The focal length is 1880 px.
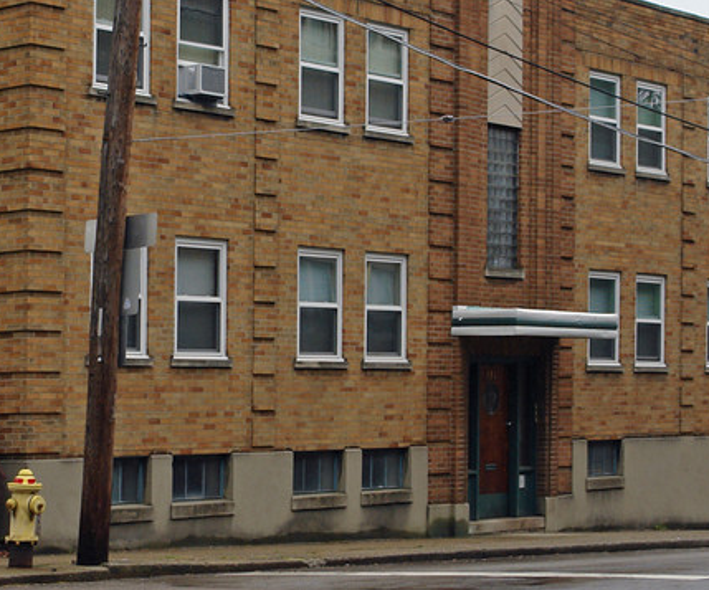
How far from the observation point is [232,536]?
2399 centimetres

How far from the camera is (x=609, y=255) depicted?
100 feet

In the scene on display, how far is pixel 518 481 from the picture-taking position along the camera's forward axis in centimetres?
2911

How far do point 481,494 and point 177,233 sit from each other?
300 inches

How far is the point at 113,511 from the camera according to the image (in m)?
22.4

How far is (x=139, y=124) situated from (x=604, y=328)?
352 inches

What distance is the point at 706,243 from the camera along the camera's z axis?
108 ft

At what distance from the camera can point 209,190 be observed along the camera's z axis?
2371 cm

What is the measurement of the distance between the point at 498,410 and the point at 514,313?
2.21 metres

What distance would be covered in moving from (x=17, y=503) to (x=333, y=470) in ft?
24.6

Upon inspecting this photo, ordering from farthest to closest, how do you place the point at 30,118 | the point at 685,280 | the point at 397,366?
the point at 685,280
the point at 397,366
the point at 30,118

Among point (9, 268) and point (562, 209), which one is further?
point (562, 209)

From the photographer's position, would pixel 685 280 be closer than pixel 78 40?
No

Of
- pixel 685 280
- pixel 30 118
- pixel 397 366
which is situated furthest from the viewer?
pixel 685 280

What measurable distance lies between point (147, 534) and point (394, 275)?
589 cm

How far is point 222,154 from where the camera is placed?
23895mm

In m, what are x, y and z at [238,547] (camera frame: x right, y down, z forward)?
(-1.45, 3.15, 23.61)

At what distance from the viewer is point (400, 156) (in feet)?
87.3

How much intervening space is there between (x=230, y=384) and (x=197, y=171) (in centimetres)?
276

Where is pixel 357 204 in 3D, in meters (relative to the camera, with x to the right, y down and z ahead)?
(0.05, -1.25, 25.90)

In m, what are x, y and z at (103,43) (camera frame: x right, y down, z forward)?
(-3.04, -3.04, 22.51)

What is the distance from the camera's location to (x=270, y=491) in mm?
24483

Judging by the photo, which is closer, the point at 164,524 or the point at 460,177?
the point at 164,524
